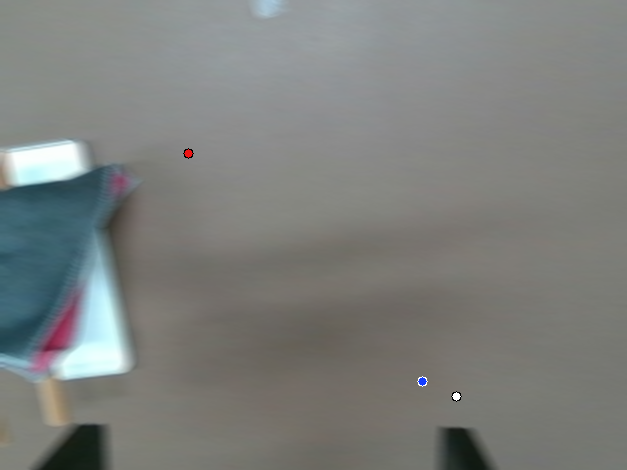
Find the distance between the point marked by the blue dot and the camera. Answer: Approximately 58.4 centimeters.
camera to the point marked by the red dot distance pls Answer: Approximately 54.2 centimeters.
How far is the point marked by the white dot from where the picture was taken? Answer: Approximately 58.6 centimeters.
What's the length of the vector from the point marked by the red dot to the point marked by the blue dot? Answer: Approximately 32.8 centimeters.
